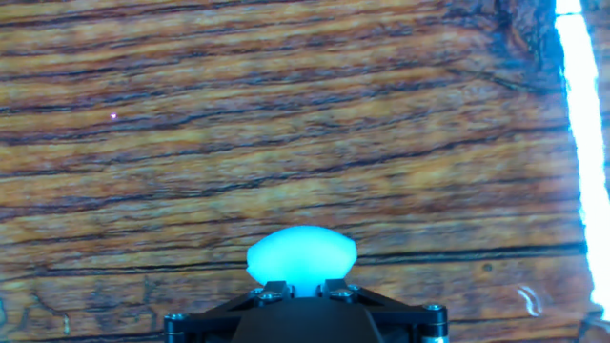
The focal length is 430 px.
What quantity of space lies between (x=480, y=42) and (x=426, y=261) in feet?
0.484

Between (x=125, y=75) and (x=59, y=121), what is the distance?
0.052 m

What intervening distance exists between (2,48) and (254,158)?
7.07 inches

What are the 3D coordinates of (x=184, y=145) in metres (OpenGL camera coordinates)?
(-0.081, 0.021, -0.281)

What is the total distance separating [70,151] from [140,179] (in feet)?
0.161

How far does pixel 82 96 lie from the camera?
0.281m

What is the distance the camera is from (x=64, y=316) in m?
0.281

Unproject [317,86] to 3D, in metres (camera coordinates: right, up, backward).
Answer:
(0.006, 0.060, -0.282)

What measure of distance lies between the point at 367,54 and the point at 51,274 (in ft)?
0.823

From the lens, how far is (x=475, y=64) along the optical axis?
283 mm

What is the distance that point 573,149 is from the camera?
283 mm

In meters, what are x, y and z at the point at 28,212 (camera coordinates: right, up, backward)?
(-0.182, -0.023, -0.280)

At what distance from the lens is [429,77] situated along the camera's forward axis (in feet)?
0.926

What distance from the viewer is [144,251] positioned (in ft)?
0.922

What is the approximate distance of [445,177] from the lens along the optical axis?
28.2cm

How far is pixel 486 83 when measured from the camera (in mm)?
283

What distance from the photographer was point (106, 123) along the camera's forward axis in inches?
11.08

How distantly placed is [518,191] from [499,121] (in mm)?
48
